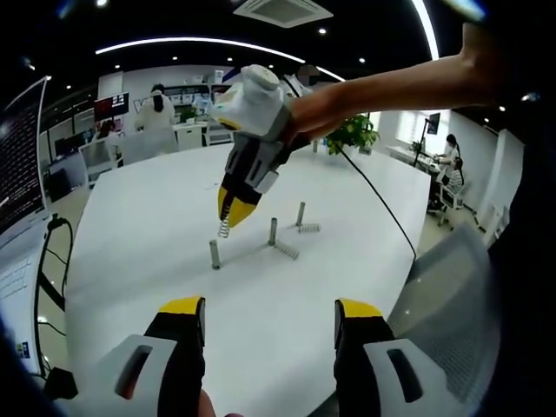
How far from the spot at pixel (141,179) is the spot at pixel (349,218) (m)?
Roughly 0.776 meters.
How far is the spot at pixel (354,247) from the spot at pixel (310,330) (m)?
Somewhere around 0.220 meters.
What is the distance between the camera and the spot at pixel (349,218) (m)?
Around 0.466 meters.
What's the camera's distance to the spot at pixel (235,364) (m)?
Estimated at 0.166 meters.
What's the range from the camera to the spot at pixel (354,247) (m)?
0.370 meters, roughly.
